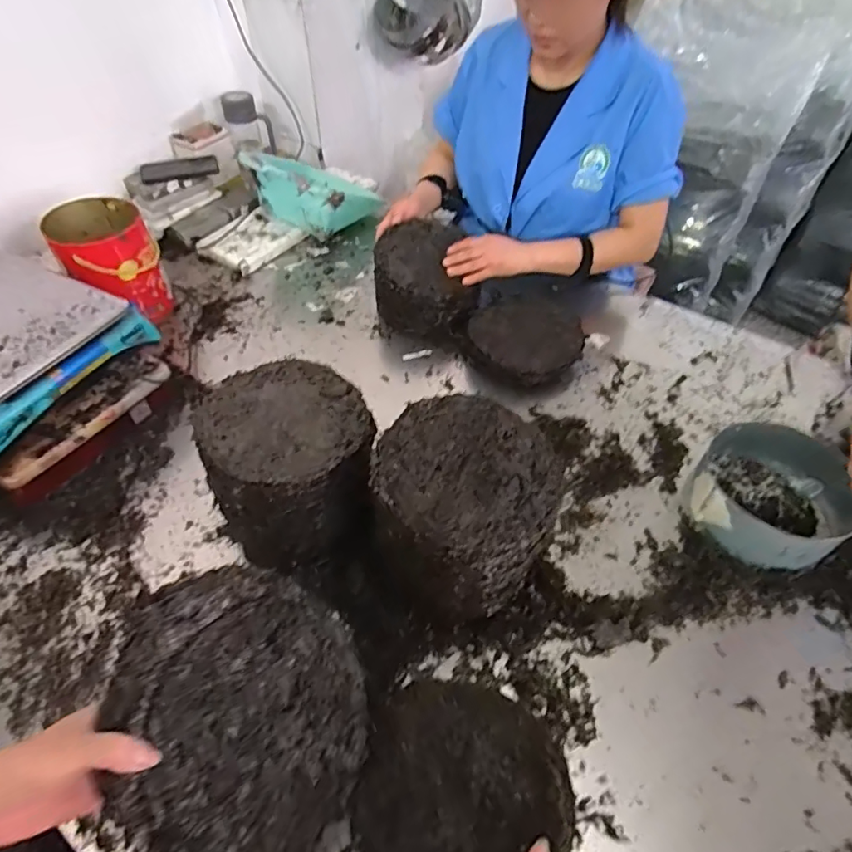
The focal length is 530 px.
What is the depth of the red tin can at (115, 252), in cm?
99.6
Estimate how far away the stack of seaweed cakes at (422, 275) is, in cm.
101.3
